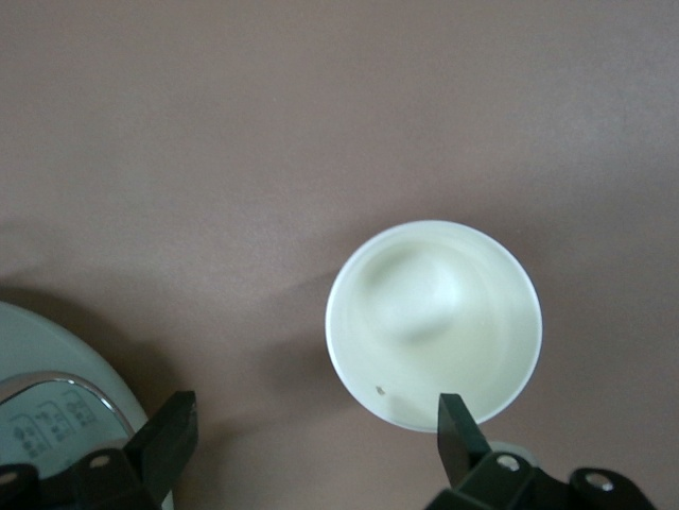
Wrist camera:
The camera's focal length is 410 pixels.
Prompt: Tell me the distance from the viewpoint to the pot-side cup at x=434, y=324.
Response: about 8.6 inches

Prompt: What's the camera depth reading for the spot at pixel x=277, y=63?
Response: about 9.0 inches

Prompt: What distance separates the spot at pixel x=190, y=80 from the camera?
Response: about 9.2 inches

